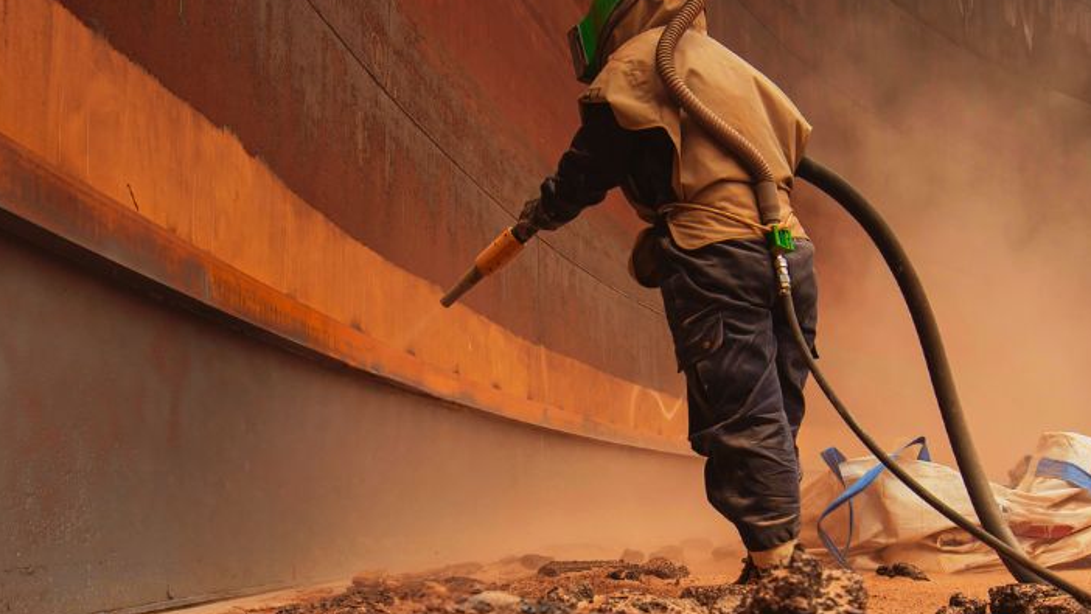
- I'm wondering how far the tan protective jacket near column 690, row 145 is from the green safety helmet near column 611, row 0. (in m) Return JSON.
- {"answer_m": 0.52}
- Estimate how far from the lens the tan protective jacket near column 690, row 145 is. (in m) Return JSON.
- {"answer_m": 3.19}
